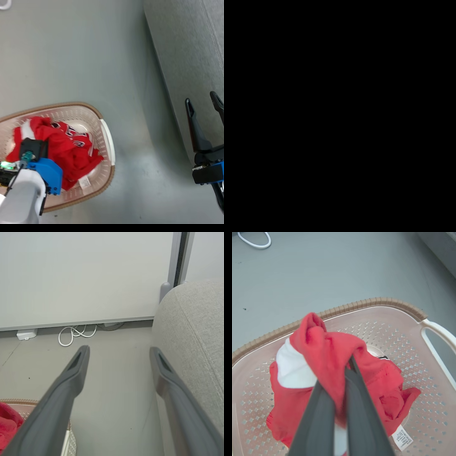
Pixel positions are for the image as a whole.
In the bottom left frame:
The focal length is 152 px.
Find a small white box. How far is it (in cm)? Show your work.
Position in the image: (27, 334)
Edge pixels: (16, 335), (36, 333)
Span in pixels = √((36 − 16)² + (335 − 333)²) = 20 px
Physical span ≈ 10.1 cm
Depth = focal length × physical span ÷ span in pixels = 152 × 10.1 ÷ 20 = 76.8 cm
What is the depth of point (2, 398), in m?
0.549
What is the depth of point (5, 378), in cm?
61.8
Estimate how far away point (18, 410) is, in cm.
37.4
